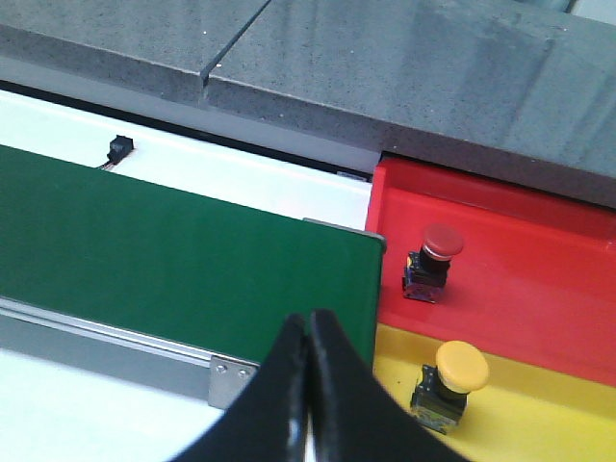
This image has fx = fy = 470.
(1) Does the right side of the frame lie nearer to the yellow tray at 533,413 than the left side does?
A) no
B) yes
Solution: B
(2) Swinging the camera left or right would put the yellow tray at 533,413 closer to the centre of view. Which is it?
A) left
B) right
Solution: B
